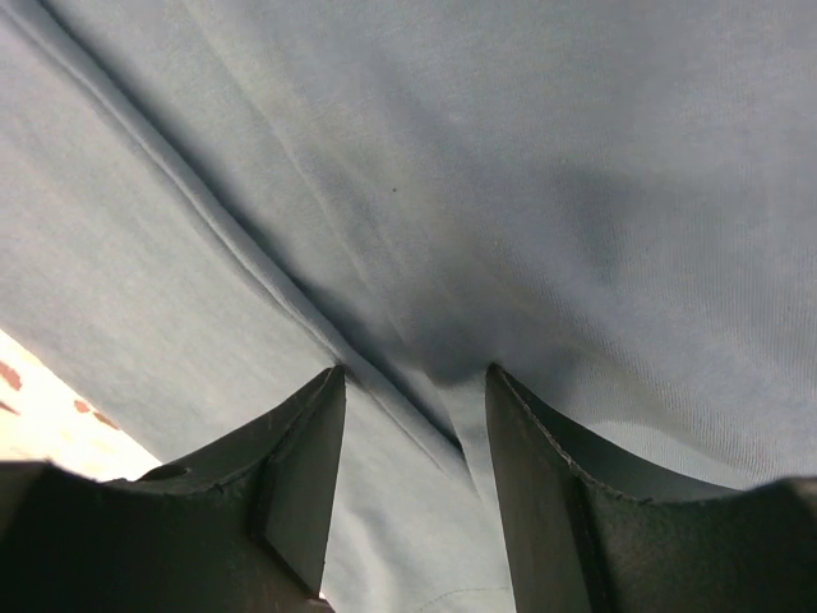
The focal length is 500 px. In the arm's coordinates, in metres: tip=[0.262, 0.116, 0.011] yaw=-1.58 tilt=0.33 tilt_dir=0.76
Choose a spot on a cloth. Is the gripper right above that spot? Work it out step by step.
Cloth: at (259, 192)
Where the gripper would land: (416, 369)
Error right in the image ~ -0.042 m
Error up in the image ~ 0.051 m
Image right, in the arm's axes = (cos(yaw), sin(yaw)) = (cos(-1.58), sin(-1.58)) = (-0.009, -1.000)
Image up, in the arm's axes = (-sin(yaw), cos(yaw)) = (1.000, -0.009)
Move = error right * image right + error up * image up = -0.042 * (-0.009, -1.000) + 0.051 * (1.000, -0.009) = (0.051, 0.042) m
New position = tip + move = (0.262, 0.116) + (0.051, 0.042) = (0.313, 0.158) m
Length of the move = sqrt(0.051**2 + 0.042**2) = 0.066 m
Lined up (within 0.02 m)? 0.066 >= 0.02, so no
